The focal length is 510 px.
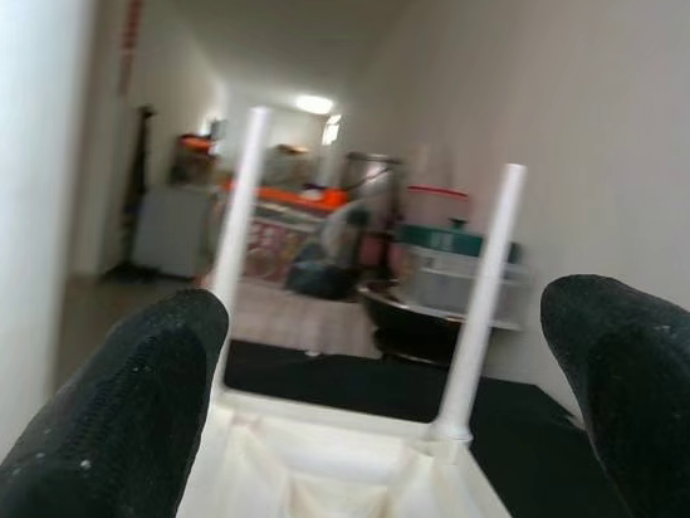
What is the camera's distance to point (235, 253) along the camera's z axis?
2.015 ft

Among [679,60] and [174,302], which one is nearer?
[174,302]

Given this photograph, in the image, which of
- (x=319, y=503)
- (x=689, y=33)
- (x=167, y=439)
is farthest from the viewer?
(x=689, y=33)

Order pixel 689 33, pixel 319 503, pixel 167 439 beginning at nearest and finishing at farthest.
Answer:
pixel 167 439, pixel 319 503, pixel 689 33

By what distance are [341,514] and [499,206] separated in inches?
15.72

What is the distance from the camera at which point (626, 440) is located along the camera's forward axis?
0.075m

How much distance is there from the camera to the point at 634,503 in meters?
0.074

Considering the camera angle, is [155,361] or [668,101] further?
[668,101]

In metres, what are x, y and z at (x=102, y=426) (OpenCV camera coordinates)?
(-0.029, 0.020, 0.062)

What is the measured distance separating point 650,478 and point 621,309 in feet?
0.077

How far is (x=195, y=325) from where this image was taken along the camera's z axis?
0.084 metres

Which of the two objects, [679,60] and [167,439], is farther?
[679,60]

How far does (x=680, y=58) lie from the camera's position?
85.6 cm

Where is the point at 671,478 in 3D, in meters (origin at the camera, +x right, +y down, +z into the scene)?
(0.042, 0.028, 0.066)

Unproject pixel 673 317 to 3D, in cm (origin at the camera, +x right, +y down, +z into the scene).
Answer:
(4.6, 0.8, 7.2)

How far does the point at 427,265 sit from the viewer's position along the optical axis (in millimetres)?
1148

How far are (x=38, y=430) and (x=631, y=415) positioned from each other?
0.079 metres

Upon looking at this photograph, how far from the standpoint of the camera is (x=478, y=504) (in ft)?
1.843

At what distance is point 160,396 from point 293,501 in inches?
19.86

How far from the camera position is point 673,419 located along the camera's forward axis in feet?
0.219

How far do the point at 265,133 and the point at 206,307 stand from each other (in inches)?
21.01

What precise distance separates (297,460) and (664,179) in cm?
73.9

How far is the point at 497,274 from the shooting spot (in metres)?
0.656
